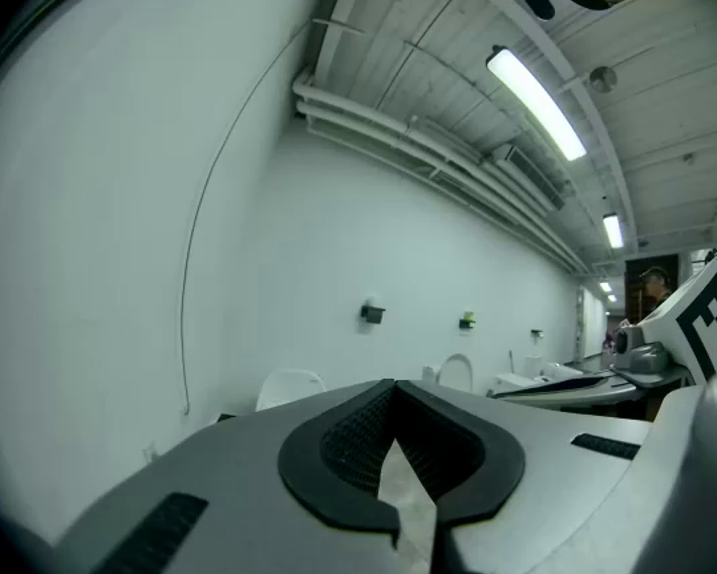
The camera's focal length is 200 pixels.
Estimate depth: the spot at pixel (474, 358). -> 2.093 m
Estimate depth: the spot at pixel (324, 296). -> 1.599 m
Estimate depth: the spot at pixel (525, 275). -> 2.499 m
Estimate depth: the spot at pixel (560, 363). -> 3.055 m
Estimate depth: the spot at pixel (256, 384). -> 1.414 m
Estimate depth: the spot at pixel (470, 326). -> 2.031 m
